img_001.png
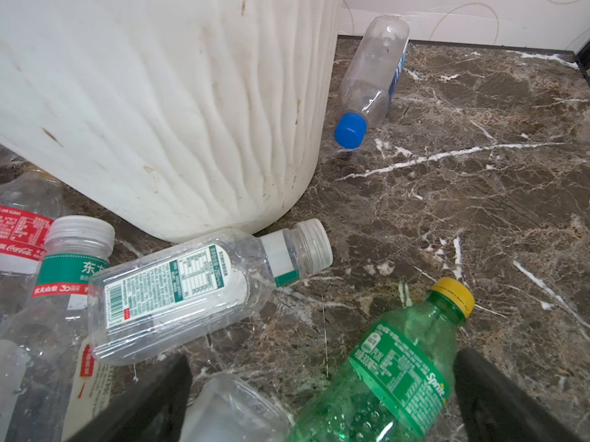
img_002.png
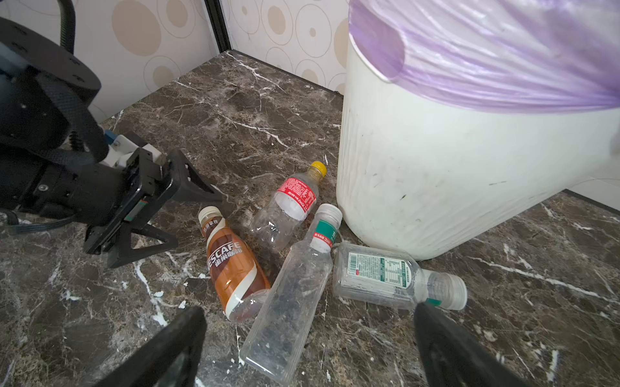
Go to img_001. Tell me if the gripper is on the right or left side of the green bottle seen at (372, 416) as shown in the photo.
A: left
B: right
A
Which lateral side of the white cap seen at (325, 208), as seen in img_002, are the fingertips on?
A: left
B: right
A
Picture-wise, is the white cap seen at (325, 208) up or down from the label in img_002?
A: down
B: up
B
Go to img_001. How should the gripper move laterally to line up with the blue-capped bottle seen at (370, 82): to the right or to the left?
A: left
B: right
B
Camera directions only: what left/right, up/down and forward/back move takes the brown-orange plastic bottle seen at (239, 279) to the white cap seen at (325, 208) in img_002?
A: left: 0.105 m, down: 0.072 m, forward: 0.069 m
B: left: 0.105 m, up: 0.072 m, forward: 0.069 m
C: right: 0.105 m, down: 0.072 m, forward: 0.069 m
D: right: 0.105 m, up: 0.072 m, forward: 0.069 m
D
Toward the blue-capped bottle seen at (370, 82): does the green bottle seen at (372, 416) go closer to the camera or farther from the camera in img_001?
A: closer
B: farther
B
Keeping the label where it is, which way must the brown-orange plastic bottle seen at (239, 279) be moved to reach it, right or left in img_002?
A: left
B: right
B
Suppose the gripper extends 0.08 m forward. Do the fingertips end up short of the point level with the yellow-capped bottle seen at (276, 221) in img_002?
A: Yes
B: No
A
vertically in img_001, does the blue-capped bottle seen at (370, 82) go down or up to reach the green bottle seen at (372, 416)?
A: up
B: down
B
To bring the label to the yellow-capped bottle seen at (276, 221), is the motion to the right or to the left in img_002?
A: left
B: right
A
